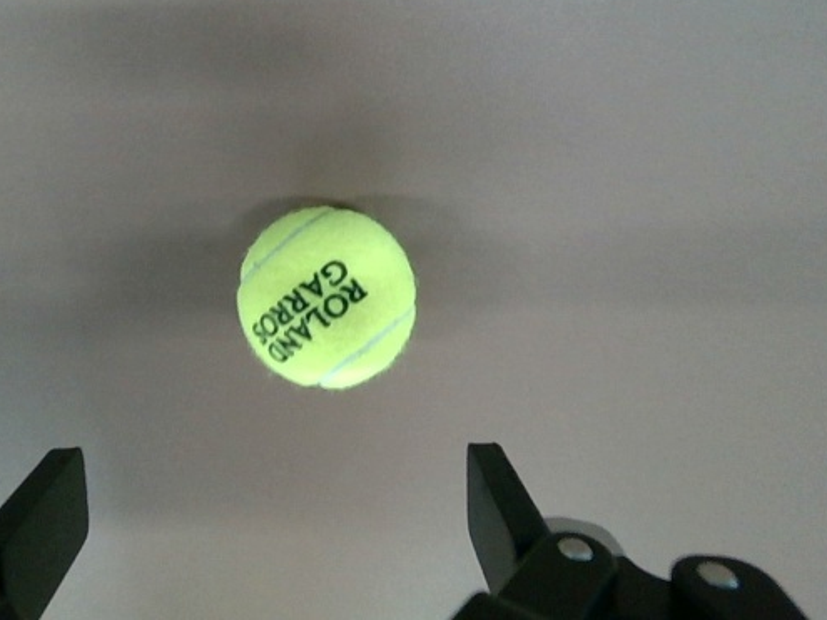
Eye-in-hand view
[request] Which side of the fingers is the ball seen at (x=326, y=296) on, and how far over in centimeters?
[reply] right: 1.4
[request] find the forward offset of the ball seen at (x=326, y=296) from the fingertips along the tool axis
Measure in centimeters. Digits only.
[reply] 6.1
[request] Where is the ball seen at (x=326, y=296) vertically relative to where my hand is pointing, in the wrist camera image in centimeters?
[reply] up: 2.7
